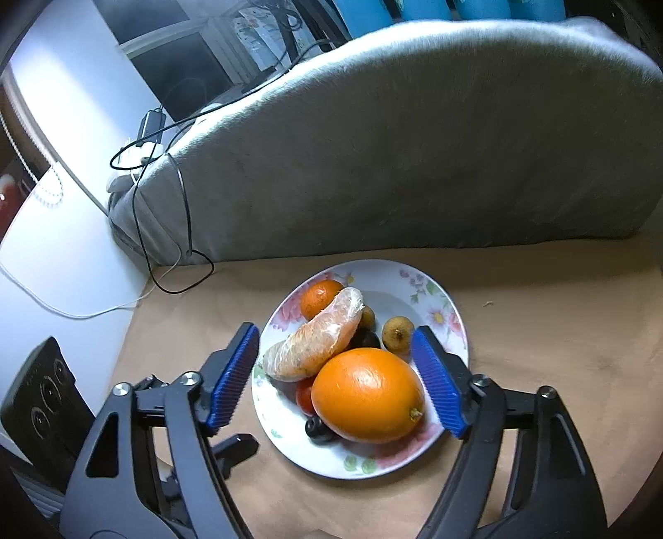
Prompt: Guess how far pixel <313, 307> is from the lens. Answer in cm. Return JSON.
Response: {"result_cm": 20.0}

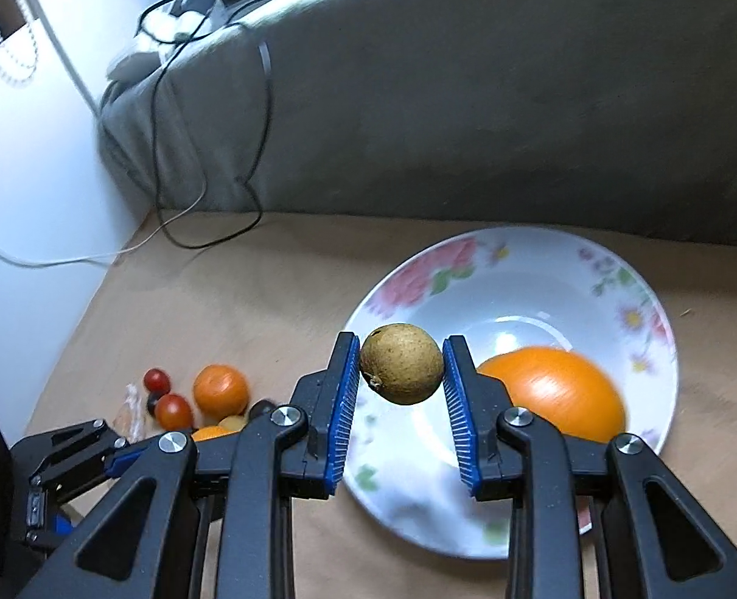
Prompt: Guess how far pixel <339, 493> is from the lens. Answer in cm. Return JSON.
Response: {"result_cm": 19.2}

